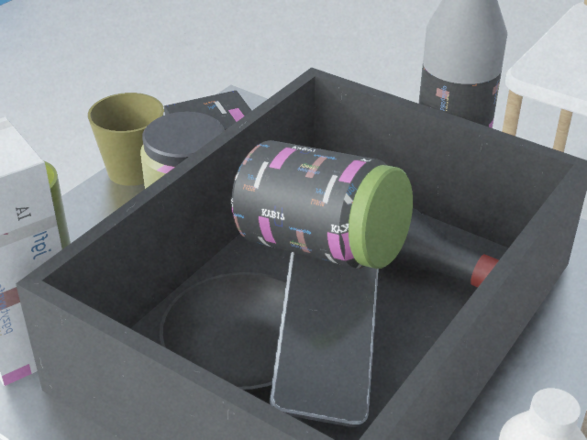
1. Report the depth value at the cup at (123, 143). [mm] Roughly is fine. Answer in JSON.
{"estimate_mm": 945}
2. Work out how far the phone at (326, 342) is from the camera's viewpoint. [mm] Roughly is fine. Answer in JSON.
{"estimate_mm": 748}
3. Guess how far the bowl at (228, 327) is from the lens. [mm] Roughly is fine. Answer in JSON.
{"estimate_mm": 815}
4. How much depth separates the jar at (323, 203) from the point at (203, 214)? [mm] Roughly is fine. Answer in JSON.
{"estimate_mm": 135}
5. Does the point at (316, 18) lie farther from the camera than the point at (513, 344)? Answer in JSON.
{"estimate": true}
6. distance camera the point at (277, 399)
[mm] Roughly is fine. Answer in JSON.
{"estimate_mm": 711}
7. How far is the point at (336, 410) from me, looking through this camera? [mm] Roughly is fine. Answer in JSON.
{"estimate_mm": 714}
